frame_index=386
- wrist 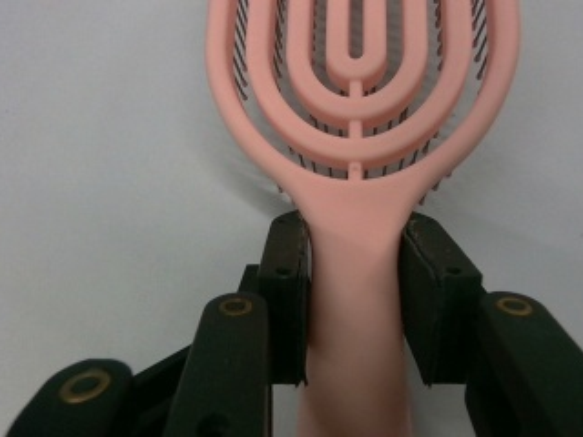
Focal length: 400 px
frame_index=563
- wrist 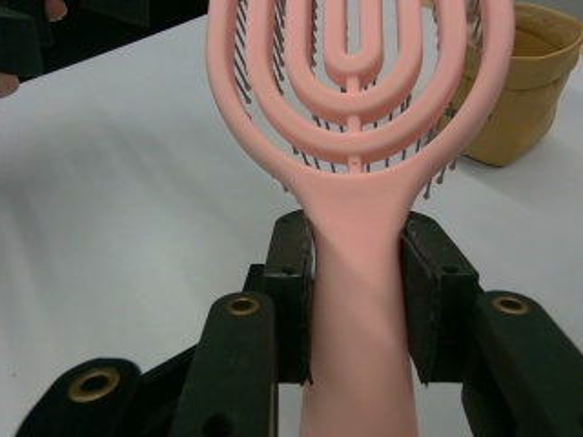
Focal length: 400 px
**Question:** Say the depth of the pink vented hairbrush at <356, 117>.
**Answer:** 8.9 centimeters

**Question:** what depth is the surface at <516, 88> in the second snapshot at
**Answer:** 21.1 centimeters

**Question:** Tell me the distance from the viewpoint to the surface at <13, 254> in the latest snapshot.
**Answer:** 27.4 centimeters

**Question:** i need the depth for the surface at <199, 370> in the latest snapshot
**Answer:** 5.5 centimeters

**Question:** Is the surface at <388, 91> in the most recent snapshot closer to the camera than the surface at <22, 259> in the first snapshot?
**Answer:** Yes

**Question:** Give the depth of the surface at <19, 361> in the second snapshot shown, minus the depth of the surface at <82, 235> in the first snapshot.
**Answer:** 9.7 centimeters

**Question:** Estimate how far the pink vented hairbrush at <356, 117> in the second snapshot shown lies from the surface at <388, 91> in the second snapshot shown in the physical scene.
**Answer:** 0.9 centimeters

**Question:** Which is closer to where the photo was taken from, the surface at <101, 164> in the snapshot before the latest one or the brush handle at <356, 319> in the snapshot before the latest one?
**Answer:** The brush handle at <356, 319> in the snapshot before the latest one

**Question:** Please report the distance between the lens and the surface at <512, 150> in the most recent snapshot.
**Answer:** 24.2 centimeters

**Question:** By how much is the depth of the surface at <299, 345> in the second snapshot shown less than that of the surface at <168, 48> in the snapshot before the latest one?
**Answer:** 6.3 centimeters

